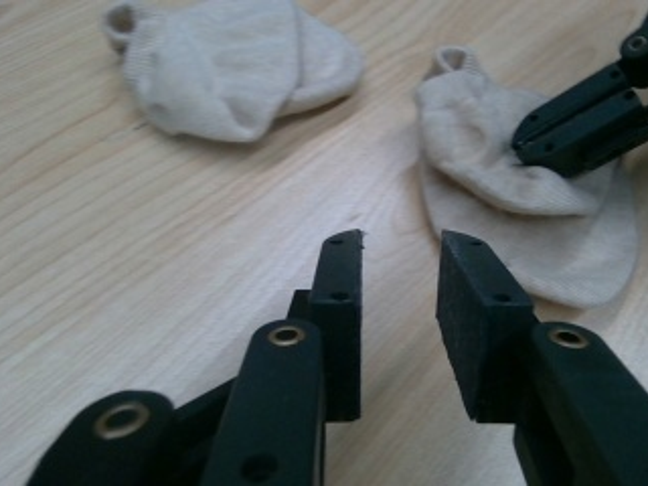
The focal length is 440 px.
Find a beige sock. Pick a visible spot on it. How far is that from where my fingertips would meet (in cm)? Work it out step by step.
Where the fingertips would meet: at (398, 268), depth ≈ 11.2 cm
Beige sock: at (553, 221), depth ≈ 15.3 cm
Forward = object depth - fingertip depth = 15.3 - 11.2 = 4.1 cm
Right of the fingertips ≈ 5.8 cm
Down from the fingertips ≈ -1.4 cm
Distance = √(forward² + right² + down²) = √(4.1² + 5.8² + (-1.4)²) = 7.2 cm
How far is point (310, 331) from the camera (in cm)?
7.1
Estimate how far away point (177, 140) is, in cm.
17.4
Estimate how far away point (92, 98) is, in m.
0.184
